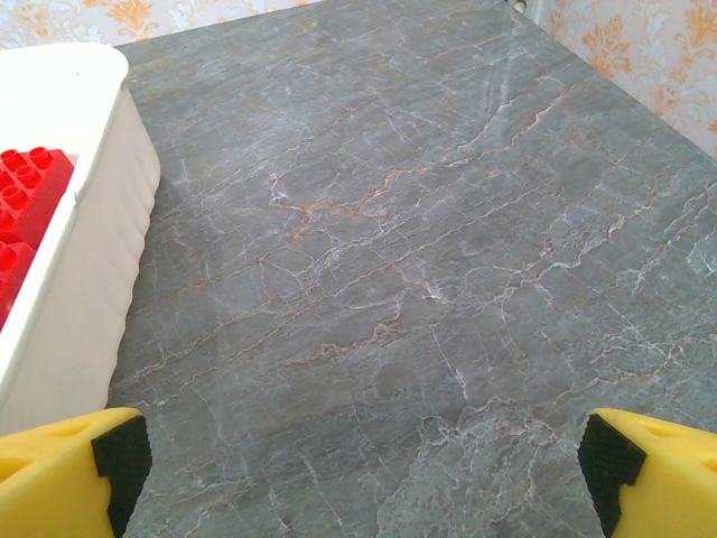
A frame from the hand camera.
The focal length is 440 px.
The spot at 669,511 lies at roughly 7 cm from the camera.
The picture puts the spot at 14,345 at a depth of 11 cm.
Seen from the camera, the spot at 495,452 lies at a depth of 15 cm.
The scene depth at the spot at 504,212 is 22 cm.
